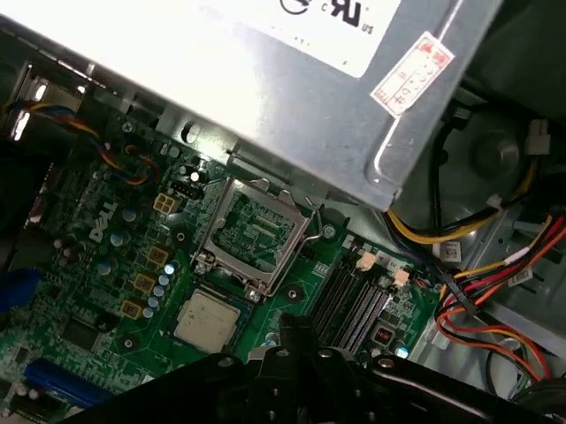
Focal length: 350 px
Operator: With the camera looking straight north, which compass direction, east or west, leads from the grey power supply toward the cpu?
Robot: west
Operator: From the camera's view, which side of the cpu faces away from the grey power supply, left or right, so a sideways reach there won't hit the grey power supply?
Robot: left
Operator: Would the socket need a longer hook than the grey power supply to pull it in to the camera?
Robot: yes
